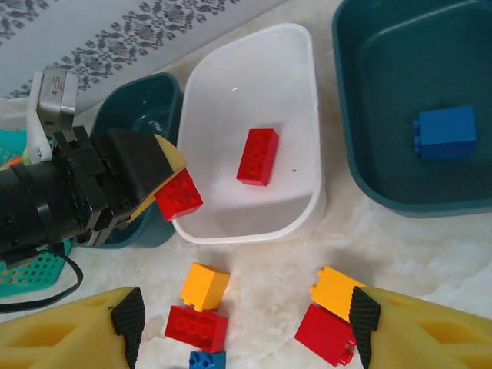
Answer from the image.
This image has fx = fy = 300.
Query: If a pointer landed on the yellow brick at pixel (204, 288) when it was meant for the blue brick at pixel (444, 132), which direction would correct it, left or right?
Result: Right
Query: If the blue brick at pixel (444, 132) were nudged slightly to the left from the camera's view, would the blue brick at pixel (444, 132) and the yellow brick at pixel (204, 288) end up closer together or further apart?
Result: Closer together
